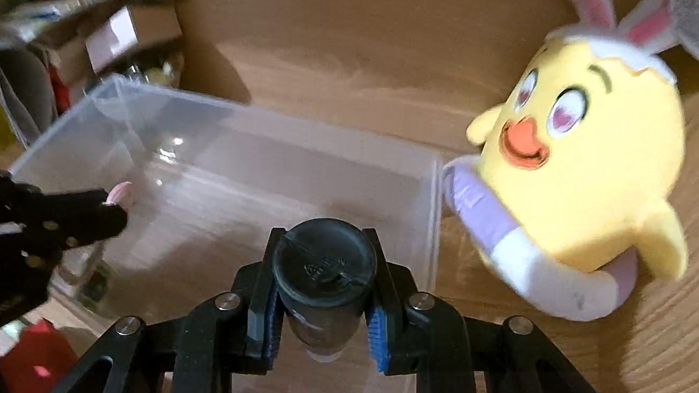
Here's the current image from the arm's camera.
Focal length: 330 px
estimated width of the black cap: 2.8 cm
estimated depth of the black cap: 8.5 cm
